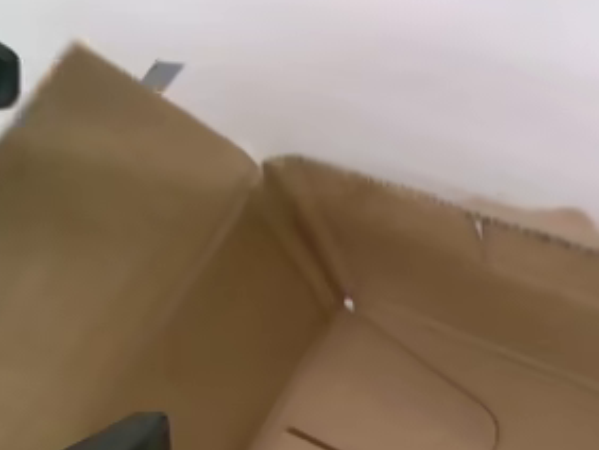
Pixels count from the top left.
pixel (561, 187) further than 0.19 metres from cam Yes.
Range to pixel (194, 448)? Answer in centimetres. 32.2 centimetres.
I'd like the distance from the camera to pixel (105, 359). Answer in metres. 0.277 metres.
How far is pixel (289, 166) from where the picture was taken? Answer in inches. 12.3 inches.
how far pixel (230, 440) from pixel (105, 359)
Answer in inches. 3.4 inches.
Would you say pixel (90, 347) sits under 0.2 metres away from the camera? No.
